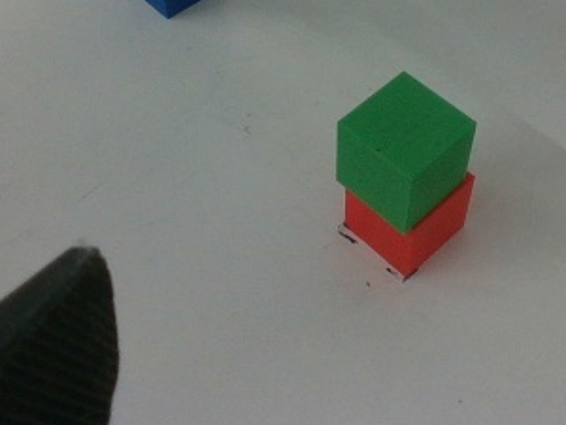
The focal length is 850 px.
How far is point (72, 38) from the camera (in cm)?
59.5
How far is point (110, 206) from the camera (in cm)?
50.4
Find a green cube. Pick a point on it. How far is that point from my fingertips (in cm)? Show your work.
Where the fingertips would meet: pixel (370, 321), depth ~ 11.9 cm
Green cube: pixel (408, 133), depth ~ 41.7 cm
Ahead = object depth - fingertip depth = 41.7 - 11.9 = 29.8 cm
Right of the fingertips ~ 3.7 cm
Down from the fingertips ~ -1.2 cm
Total distance = sqrt(ahead**2 + right**2 + down**2) = sqrt(29.8**2 + 3.7**2 + (-1.2)**2) = 30.1 cm
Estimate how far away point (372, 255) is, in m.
0.48
